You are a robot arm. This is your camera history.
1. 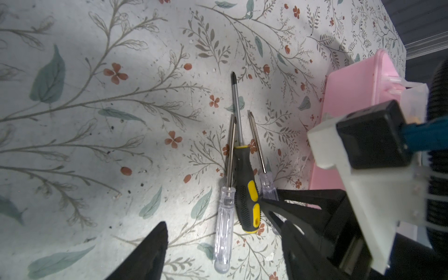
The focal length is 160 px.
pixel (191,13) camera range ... 148 millimetres
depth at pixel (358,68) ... 229 millimetres
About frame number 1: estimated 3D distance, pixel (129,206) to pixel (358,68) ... 326 millimetres
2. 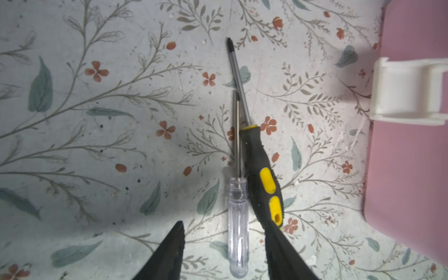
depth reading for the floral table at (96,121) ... 116 millimetres
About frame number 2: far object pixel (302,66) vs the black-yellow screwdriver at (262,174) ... Pixel (302,66)
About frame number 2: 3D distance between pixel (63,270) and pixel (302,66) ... 254 millimetres
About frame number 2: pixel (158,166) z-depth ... 127 millimetres
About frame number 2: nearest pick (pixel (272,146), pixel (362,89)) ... Pixel (272,146)
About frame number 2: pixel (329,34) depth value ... 168 millimetres
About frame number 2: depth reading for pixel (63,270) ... 111 millimetres
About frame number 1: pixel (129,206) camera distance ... 122 millimetres
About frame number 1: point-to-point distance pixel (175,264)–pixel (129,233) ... 51 millimetres
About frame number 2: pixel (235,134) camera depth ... 137 millimetres
